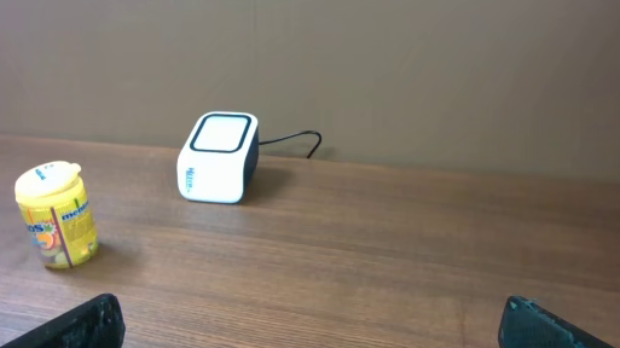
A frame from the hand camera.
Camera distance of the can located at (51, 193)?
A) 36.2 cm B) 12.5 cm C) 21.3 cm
A
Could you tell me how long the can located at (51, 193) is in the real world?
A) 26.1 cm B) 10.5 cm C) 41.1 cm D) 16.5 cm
B
